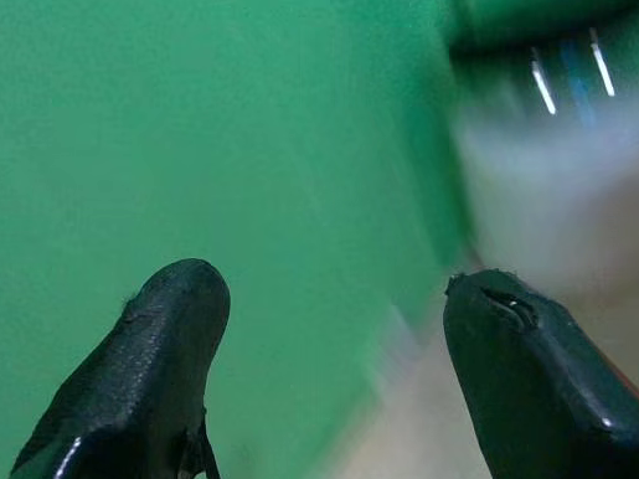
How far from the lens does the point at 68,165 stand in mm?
165

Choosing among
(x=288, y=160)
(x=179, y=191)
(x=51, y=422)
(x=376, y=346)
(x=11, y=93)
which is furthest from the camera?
(x=376, y=346)

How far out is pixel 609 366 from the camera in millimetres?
67

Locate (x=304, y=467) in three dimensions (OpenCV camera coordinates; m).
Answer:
(-0.007, 0.111, 0.245)

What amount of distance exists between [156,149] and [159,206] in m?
0.022

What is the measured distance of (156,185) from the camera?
0.190m

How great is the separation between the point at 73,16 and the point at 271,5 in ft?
0.320

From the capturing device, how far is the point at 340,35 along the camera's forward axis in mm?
273

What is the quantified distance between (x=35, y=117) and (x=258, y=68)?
0.104 m

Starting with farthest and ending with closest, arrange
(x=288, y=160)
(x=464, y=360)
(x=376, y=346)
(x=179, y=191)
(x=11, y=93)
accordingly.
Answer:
1. (x=376, y=346)
2. (x=288, y=160)
3. (x=179, y=191)
4. (x=11, y=93)
5. (x=464, y=360)

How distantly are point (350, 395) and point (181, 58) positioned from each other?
18.7cm

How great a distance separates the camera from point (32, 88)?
0.513 ft

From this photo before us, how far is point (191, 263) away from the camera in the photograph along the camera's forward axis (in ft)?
0.320

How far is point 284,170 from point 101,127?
9.1cm

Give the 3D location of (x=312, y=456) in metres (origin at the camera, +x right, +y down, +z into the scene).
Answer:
(-0.004, 0.107, 0.249)

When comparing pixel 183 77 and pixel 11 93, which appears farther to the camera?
pixel 183 77

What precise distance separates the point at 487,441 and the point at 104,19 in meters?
0.177

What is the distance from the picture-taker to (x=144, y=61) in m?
0.187

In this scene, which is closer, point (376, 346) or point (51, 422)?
point (51, 422)

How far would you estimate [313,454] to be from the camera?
0.817ft

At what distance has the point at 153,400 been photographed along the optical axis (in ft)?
0.203

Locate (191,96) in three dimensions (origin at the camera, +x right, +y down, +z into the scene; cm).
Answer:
(-5.2, -5.8, 20.3)
